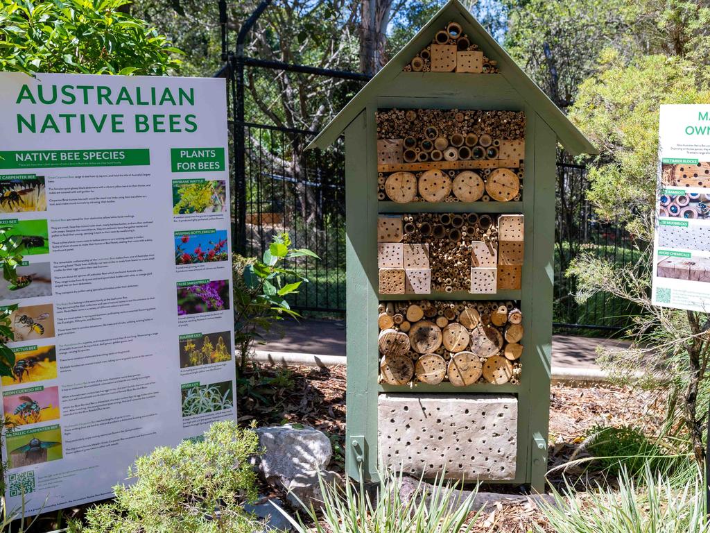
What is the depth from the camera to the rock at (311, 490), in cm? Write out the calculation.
Opposite edges: (288, 489), (342, 489)
Physical span parallel to the image plane: about 31.6 cm
Span in pixels = 342 - 288 = 54 px
Focal length: about 710 px
Distance = focal length * physical span / span in pixels = 710 * 31.6 / 54 = 415.5 cm
